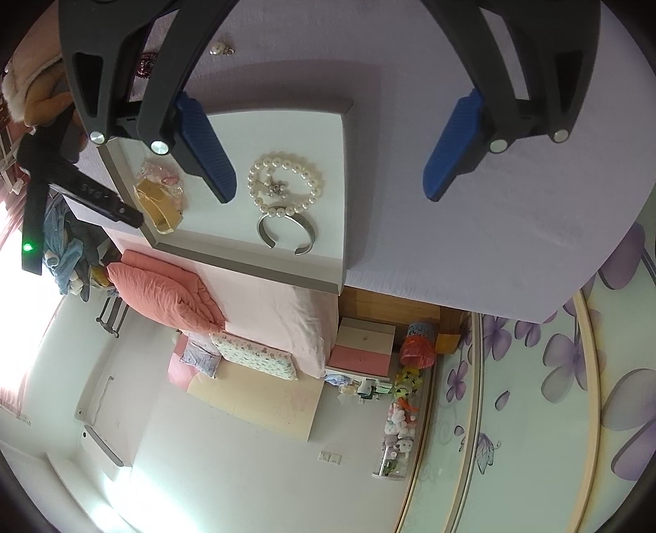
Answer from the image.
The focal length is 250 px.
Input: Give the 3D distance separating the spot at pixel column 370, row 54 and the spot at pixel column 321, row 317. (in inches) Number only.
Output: 49.6
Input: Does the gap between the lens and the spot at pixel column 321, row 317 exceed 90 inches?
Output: No.
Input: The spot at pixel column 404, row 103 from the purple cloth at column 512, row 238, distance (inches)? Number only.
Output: 6.5
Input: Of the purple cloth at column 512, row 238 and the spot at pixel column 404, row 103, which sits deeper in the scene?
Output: purple cloth at column 512, row 238
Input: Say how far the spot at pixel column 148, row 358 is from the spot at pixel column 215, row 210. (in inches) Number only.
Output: 109.5
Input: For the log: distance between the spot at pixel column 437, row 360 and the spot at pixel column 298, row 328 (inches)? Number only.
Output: 51.7
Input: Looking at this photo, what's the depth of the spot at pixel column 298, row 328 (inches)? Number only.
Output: 50.6
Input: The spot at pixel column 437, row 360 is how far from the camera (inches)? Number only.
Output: 73.8
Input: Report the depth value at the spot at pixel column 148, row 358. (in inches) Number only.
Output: 82.1
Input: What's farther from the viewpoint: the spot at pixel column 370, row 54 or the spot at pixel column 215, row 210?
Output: spot at pixel column 215, row 210
